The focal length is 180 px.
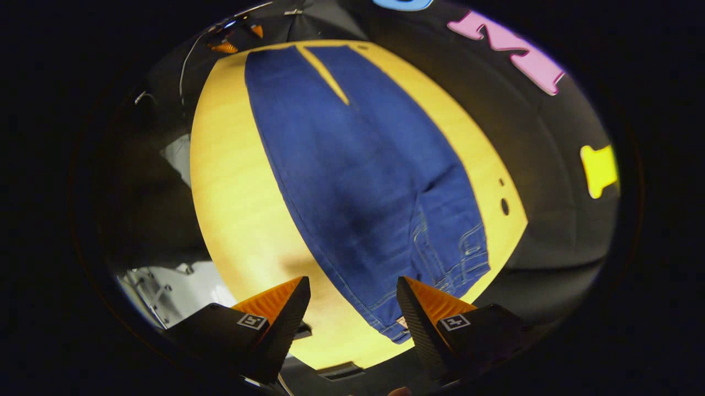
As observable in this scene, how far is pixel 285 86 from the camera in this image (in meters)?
0.28

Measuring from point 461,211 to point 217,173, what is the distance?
1.415 feet

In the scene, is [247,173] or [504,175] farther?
[504,175]

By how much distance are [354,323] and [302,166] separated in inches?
10.75

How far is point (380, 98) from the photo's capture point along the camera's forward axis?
0.33 meters

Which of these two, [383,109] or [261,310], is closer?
[261,310]

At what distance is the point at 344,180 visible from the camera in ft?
0.83

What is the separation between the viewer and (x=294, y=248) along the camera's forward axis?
0.21 m

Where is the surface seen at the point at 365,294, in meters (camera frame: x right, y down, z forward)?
(0.017, 0.143, 0.211)

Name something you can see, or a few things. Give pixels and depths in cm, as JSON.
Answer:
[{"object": "waist", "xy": [434, 275], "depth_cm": 24.2}]

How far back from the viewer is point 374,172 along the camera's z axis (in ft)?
0.89

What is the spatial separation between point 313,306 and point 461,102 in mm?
711

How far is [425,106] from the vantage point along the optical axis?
1.200 ft

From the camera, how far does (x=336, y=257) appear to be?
21.8 centimetres

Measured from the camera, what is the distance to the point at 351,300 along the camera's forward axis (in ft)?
0.68

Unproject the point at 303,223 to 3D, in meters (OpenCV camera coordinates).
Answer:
(-0.066, 0.032, 0.222)

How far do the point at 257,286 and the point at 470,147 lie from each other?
55.3 centimetres

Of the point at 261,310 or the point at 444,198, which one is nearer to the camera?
the point at 261,310
